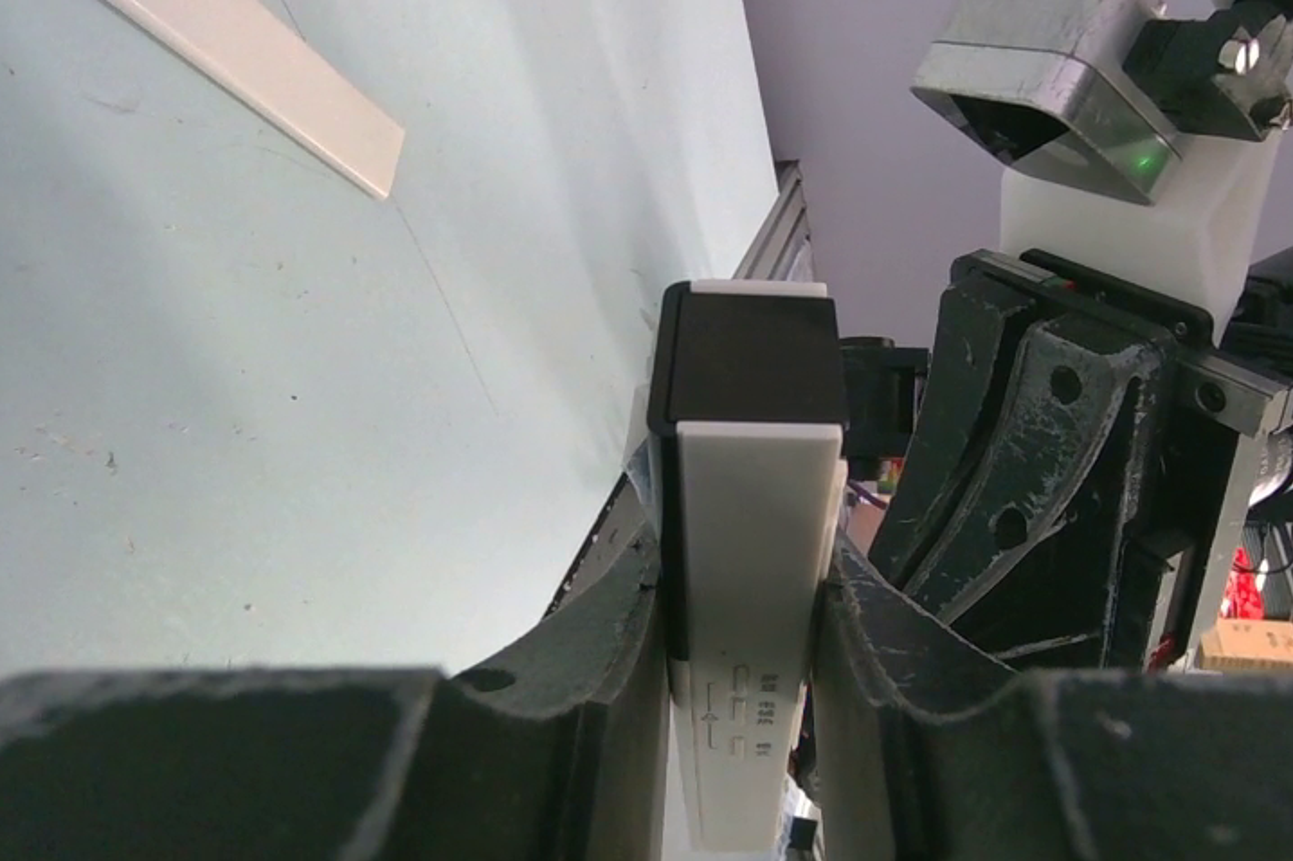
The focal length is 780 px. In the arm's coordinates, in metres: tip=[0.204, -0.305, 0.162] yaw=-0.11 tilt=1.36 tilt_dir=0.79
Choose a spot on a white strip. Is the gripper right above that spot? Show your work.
White strip: at (305, 107)
Where the gripper would land: (177, 508)
Offset right in the picture ≈ 0.035 m
Offset up in the picture ≈ 0.119 m
Picture right, in the arm's axes = (cos(yaw), sin(yaw)) = (cos(-0.11), sin(-0.11)) = (0.994, -0.110)
Picture up, in the arm's axes = (-sin(yaw), cos(yaw)) = (0.110, 0.994)
Move = offset right × picture right + offset up × picture up = 0.035 × (0.994, -0.110) + 0.119 × (0.110, 0.994) = (0.048, 0.114) m
New position = tip + move = (0.204, -0.305) + (0.048, 0.114) = (0.252, -0.191) m
Length of the move = √(0.048² + 0.114²) = 0.124 m
Lined up (within 0.02 m)? 0.124 ≥ 0.02, so no
